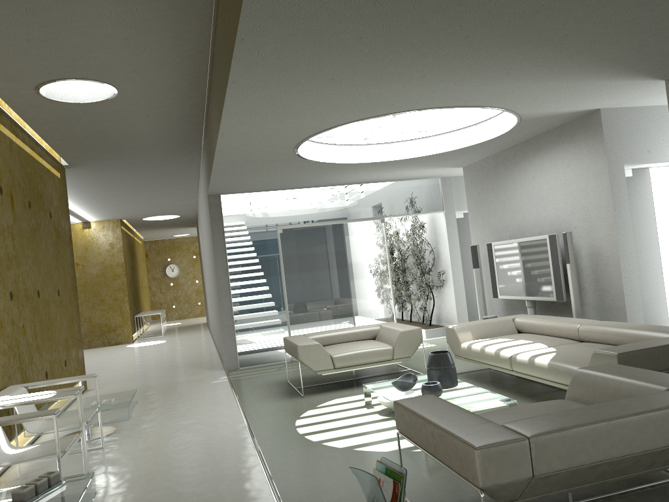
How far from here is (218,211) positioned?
894cm

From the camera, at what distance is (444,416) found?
286 centimetres

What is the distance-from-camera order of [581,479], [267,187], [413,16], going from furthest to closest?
1. [267,187]
2. [413,16]
3. [581,479]

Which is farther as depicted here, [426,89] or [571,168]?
[571,168]

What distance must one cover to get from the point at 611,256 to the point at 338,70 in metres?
3.81

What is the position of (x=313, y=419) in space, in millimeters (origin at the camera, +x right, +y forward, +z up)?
(-196, 5336, -1556)

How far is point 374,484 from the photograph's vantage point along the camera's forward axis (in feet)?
9.80

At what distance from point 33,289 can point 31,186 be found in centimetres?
121

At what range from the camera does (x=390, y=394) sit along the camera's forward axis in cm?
513

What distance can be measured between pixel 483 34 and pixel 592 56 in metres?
1.20

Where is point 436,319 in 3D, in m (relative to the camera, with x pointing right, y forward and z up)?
(1.88, 10.64, -1.27)

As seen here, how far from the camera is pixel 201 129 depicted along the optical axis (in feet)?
24.0

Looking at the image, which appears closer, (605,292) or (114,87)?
(114,87)

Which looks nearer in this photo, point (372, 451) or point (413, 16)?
point (413, 16)

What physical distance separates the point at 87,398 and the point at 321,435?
9.21 ft

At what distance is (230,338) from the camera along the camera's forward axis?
888 centimetres

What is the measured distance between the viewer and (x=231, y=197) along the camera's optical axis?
9.00 metres

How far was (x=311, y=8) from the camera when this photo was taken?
297cm

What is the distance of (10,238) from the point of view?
5622 mm

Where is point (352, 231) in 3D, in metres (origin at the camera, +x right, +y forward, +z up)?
(0.29, 9.40, 0.31)

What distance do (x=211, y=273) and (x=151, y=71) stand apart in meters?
5.97

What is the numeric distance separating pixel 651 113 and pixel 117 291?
1308 cm

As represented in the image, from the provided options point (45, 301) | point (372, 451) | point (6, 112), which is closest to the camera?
point (372, 451)
